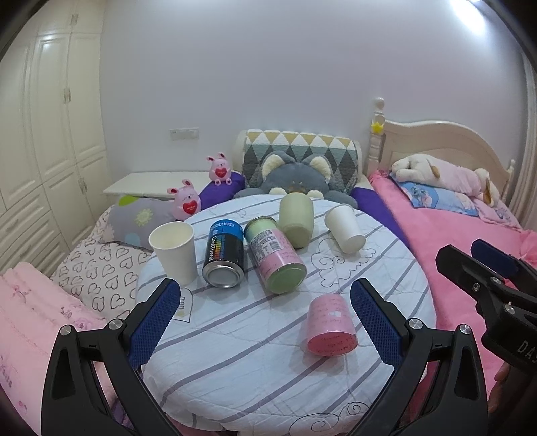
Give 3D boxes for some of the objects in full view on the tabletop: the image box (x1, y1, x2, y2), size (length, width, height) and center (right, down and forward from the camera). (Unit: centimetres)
1. pink paper cup: [306, 294, 358, 357], [6.6, 6.3, 5.8], [7.8, 13.7, 22.6] cm
2. pink and green can: [244, 216, 307, 294], [13.0, 6.2, 6.2], [0.1, 6.3, 33.8] cm
3. black and blue can: [202, 219, 244, 288], [10.4, 5.9, 6.1], [-7.1, 6.3, 33.6] cm

